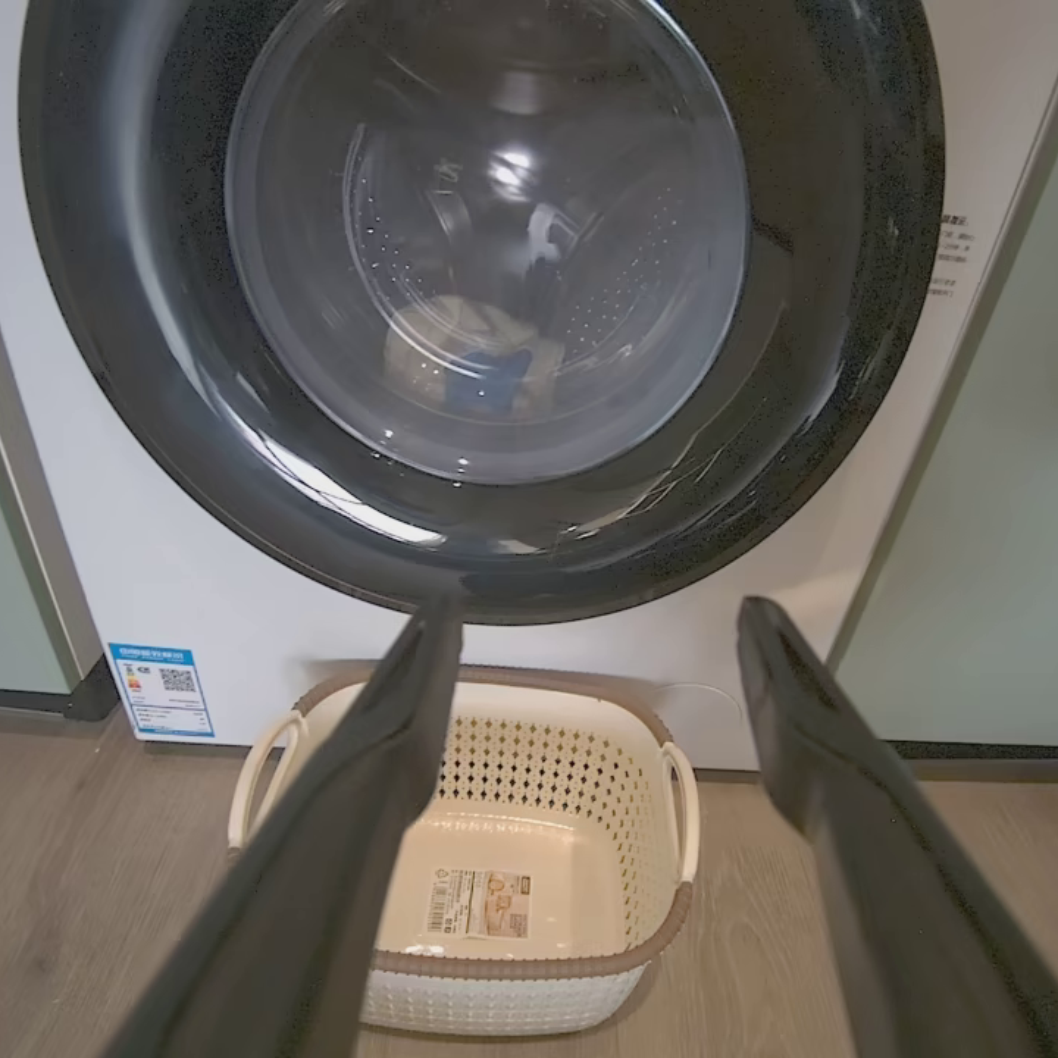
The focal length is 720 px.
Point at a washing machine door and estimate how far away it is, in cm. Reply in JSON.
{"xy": [841, 293], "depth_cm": 39.3}
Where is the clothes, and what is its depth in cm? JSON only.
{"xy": [470, 360], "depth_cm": 46.7}
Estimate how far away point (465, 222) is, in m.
0.42
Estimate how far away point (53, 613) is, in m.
0.55
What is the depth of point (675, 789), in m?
0.56
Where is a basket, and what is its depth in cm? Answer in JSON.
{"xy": [559, 756], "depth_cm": 61.5}
